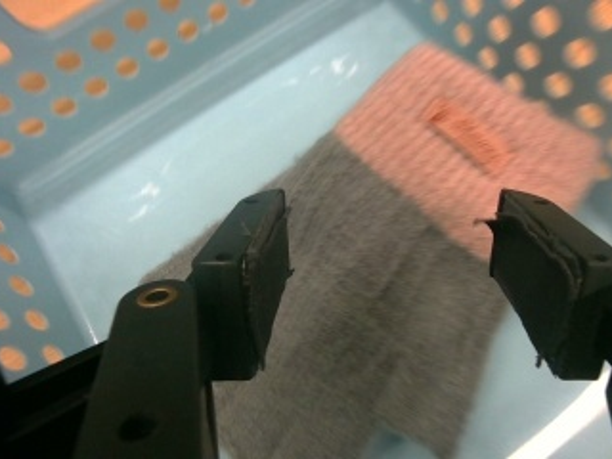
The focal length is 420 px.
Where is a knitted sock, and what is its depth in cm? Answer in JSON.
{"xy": [393, 306], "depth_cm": 15.8}
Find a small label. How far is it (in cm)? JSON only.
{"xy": [454, 125], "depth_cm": 16.5}
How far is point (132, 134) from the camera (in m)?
0.189
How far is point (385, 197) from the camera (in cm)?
16.6
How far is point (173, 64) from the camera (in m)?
0.182
